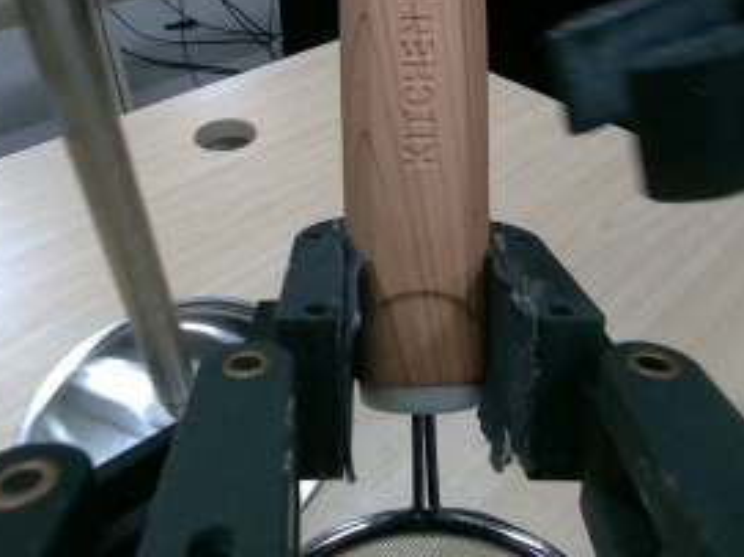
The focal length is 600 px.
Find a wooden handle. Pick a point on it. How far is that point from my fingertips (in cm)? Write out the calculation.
Where the fingertips would meet: pixel (416, 267), depth ≈ 11.4 cm
Wooden handle: pixel (415, 138), depth ≈ 9.2 cm
Forward = object depth - fingertip depth = 9.2 - 11.4 = -2.2 cm
Right of the fingertips ≈ -0.2 cm
Down from the fingertips ≈ -2.1 cm
Total distance = √(forward² + right² + down²) = √((-2.2)² + (-0.2)² + (-2.1)²) = 3.0 cm
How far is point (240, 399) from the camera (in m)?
0.07
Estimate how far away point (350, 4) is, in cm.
9.6
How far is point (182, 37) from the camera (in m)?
1.90
